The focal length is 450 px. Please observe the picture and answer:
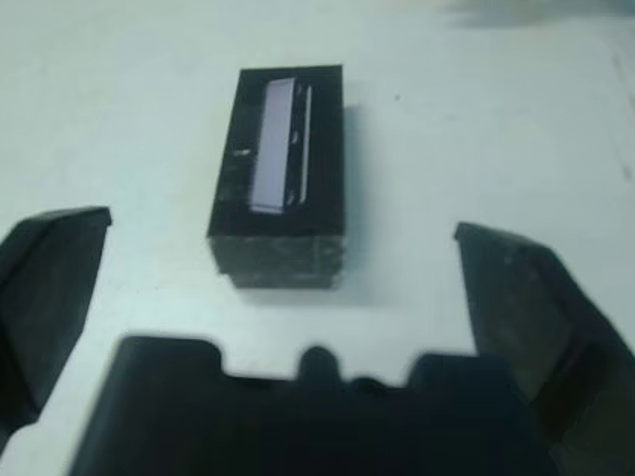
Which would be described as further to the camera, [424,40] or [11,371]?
[424,40]

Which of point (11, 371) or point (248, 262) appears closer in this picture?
point (11, 371)

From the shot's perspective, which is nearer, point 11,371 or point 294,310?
point 11,371

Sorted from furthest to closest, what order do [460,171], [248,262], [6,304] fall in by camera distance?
1. [460,171]
2. [248,262]
3. [6,304]

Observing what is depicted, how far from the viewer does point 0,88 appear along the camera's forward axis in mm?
286

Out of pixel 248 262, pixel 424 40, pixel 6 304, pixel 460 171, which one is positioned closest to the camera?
pixel 6 304

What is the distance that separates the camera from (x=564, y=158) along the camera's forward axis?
0.240 metres

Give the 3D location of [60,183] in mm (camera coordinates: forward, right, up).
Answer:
(248, -146, 31)

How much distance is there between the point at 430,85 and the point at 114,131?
0.186 m

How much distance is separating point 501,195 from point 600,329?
168mm

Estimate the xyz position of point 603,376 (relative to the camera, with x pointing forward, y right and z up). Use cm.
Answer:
(7.0, 4.4, -2.1)

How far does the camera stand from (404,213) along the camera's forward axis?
0.229 metres

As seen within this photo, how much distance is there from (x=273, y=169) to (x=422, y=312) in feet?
0.305

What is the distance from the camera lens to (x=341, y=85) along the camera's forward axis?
22.8 centimetres

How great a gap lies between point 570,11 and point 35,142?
13.06 inches

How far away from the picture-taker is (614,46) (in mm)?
273

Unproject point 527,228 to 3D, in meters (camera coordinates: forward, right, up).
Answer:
(0.223, 0.100, 0.004)

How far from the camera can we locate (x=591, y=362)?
7.1 centimetres

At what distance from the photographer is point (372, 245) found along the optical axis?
22.2 centimetres

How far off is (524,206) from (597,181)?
1.54 inches

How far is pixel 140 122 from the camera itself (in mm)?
266

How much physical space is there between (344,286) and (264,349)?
0.048 metres

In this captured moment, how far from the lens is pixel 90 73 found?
287 millimetres
